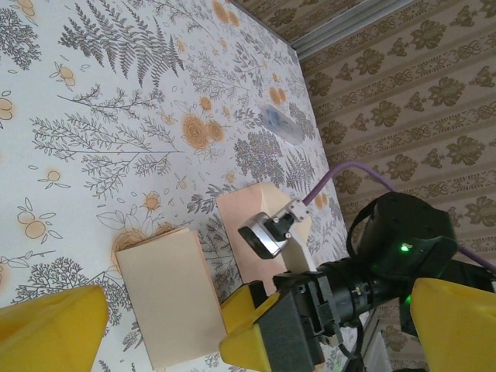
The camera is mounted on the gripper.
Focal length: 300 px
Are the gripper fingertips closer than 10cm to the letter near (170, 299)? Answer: No
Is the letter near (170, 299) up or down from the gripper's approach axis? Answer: Down
